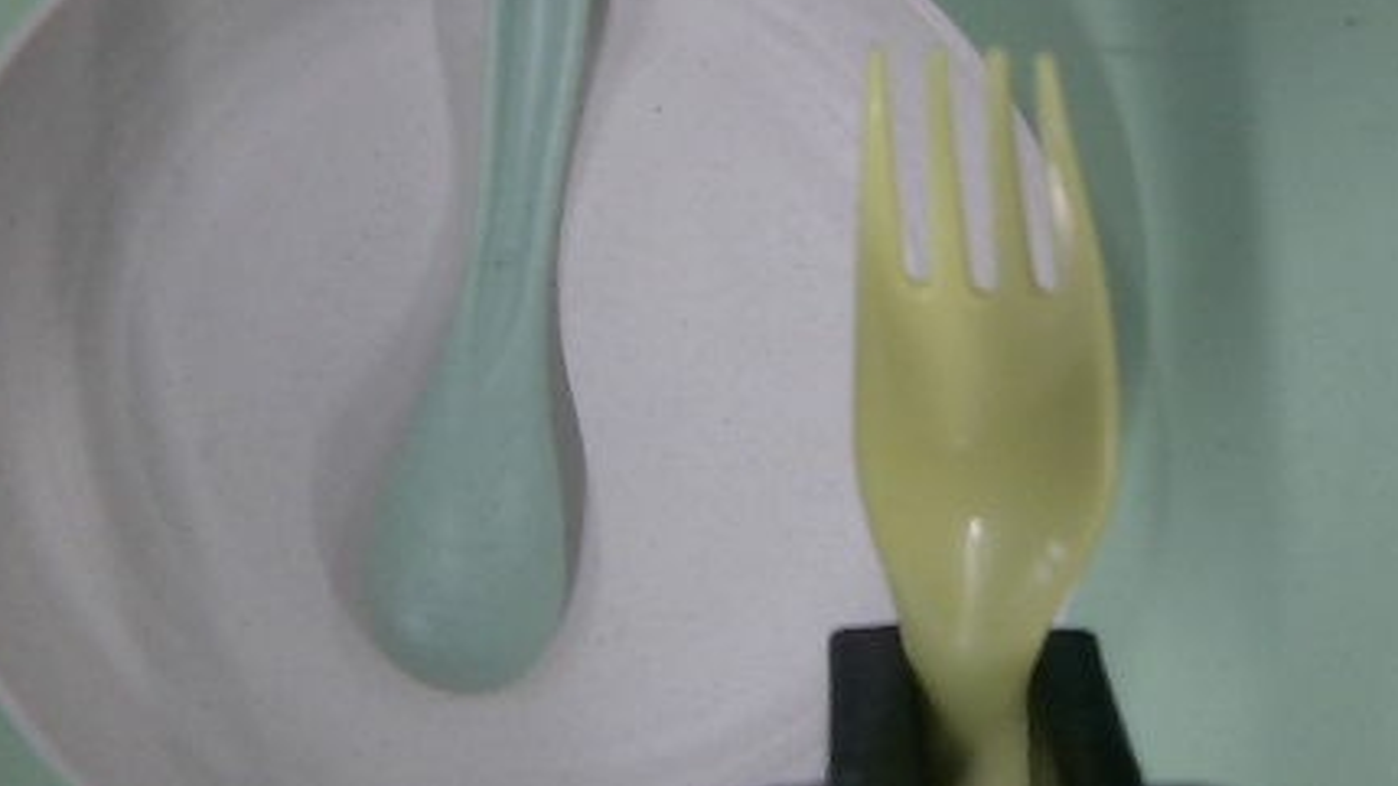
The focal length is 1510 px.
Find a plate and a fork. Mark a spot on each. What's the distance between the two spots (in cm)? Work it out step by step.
Plate: pixel (180, 272), depth ≈ 26.3 cm
Fork: pixel (985, 379), depth ≈ 15.2 cm
Difference in the image plane ≈ 13.0 cm
Depth difference = 26.3 - 15.2 = 11.1 cm
Straight-line distance = sqrt(difference in the image plane^2 + depth difference^2) = sqrt(13.0^2 + 11.1^2) = 17.1 cm
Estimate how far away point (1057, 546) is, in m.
0.149
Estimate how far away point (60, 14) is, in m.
0.237
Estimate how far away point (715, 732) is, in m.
0.283
